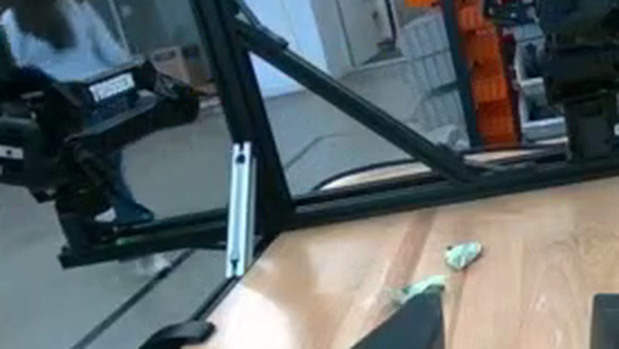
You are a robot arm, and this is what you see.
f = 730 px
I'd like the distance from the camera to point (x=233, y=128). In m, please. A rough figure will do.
about 0.84 m

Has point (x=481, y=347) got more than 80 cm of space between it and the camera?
no

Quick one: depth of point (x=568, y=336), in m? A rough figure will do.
about 0.44 m

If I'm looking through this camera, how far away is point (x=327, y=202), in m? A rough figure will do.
about 0.87 m

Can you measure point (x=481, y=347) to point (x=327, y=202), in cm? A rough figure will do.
about 42 cm

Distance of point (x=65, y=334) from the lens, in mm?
about 3353 mm

